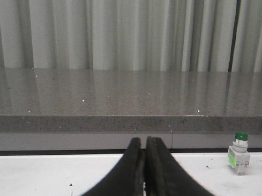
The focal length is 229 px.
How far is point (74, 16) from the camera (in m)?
1.017
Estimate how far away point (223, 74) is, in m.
1.089
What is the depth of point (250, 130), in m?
0.539
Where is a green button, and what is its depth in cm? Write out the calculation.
Position in the image: (239, 159)
Edges: (238, 132), (238, 174)
Apparent size = 174 - 132 = 42 px
Physical size ~ 8.5 cm
Depth = focal length * physical size / apparent size = 229 * 8.5 / 42 = 46.3 cm
